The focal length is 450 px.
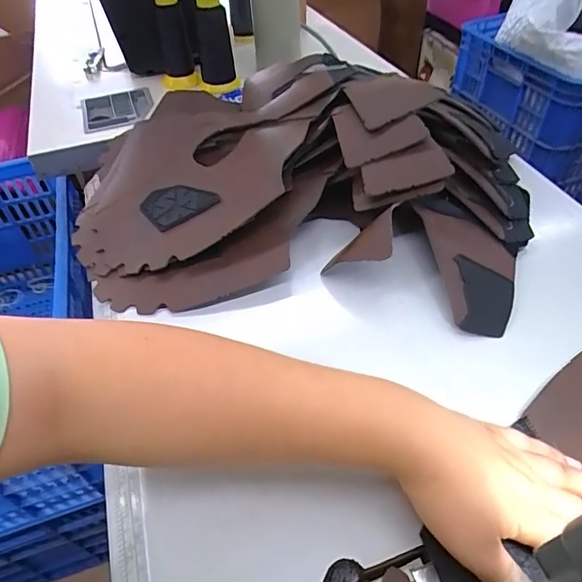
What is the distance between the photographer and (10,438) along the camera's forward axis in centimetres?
22.2

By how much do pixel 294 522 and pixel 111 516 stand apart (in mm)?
127

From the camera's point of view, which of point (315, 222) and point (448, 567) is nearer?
point (448, 567)

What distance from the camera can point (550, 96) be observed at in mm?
960

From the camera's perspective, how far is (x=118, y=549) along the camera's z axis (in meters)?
0.299

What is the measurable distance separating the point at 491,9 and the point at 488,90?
1.375 ft

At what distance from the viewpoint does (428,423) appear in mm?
255

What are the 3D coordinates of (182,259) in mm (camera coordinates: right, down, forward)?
(-101, -29, 419)

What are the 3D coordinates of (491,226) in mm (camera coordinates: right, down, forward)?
(197, -63, 443)

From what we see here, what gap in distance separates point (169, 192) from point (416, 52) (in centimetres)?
175.1

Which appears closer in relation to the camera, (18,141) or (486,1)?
(18,141)

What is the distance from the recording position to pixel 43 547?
0.760 metres

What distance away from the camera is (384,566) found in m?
0.273

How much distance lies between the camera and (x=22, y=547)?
0.737m

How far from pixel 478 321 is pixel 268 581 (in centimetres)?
24.9

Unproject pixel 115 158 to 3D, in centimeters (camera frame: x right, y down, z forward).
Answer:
(-20.6, -15.7, 53.1)

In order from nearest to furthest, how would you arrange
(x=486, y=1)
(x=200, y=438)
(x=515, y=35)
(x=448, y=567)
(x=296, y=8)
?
(x=200, y=438) → (x=448, y=567) → (x=296, y=8) → (x=515, y=35) → (x=486, y=1)

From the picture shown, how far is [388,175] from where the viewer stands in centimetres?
41.9

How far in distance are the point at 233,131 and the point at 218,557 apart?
404 millimetres

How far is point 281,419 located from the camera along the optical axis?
9.61 inches

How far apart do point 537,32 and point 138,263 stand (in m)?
0.907

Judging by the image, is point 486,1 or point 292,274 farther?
point 486,1

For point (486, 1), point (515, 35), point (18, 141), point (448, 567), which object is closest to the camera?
point (448, 567)
